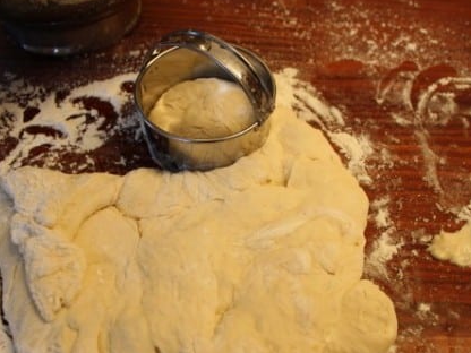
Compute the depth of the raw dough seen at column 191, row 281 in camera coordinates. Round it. The camera is 37 cm from the raw dough seen at column 191, row 281.
